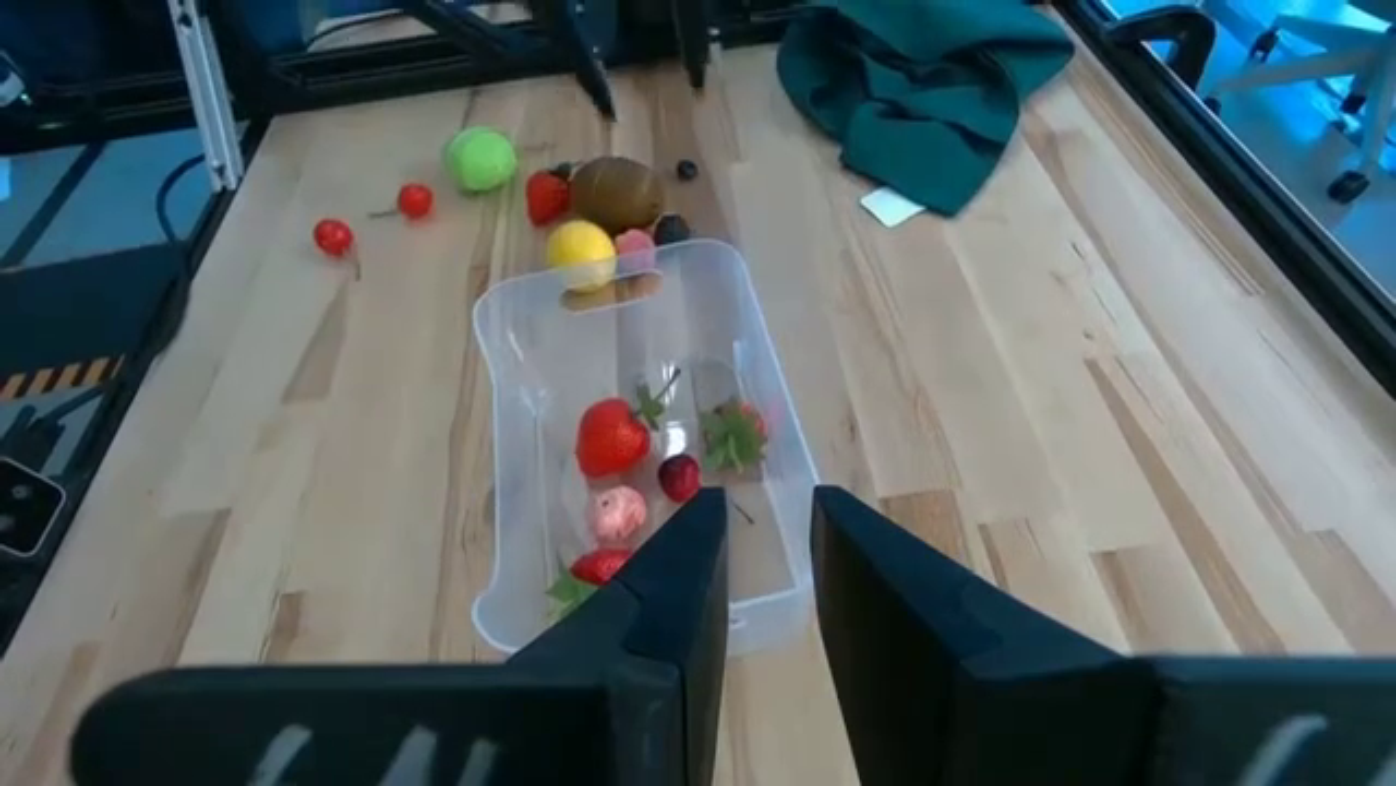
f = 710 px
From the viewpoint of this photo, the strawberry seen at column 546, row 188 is 51.0 centimeters away.
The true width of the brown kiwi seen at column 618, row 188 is 6.2 centimeters.
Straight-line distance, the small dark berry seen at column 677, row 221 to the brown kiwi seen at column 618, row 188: 4.5 centimeters.
